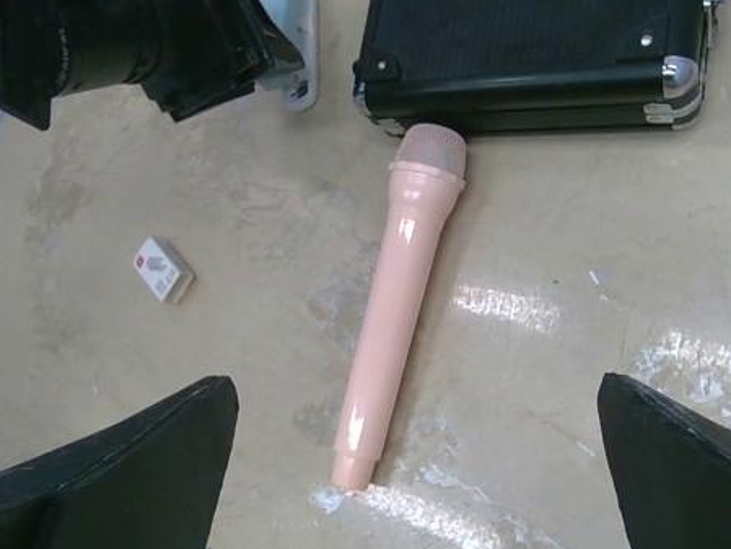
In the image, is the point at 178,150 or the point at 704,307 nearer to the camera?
the point at 704,307

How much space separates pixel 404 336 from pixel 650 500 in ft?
0.947

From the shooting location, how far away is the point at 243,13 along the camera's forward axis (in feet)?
1.321

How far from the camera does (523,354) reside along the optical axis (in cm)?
37.8

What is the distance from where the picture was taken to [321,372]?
1.478 ft

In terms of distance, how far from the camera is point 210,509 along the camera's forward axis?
134mm

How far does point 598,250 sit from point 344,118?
222mm

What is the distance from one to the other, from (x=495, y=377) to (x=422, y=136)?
0.155m

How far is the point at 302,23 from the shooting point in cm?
50.8

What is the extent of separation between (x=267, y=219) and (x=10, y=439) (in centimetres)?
33.8

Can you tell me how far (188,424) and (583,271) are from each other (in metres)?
0.299

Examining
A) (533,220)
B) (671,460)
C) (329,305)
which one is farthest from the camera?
(329,305)

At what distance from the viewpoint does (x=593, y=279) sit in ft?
1.204

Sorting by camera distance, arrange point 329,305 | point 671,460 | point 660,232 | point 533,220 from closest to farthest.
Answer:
point 671,460
point 660,232
point 533,220
point 329,305

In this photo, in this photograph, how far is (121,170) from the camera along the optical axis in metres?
0.618

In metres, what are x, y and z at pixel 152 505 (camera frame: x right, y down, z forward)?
(-0.035, 0.038, 0.106)

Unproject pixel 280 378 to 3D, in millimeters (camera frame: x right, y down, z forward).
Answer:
(-61, 76, 468)

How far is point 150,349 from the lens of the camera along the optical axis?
544mm

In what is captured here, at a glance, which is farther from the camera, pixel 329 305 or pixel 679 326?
pixel 329 305

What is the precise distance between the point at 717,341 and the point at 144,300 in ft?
1.456

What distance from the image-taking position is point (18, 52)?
30.2 cm

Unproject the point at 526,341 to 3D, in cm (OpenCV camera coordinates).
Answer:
(9.7, 4.0, 37.9)

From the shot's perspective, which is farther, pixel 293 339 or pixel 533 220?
pixel 293 339
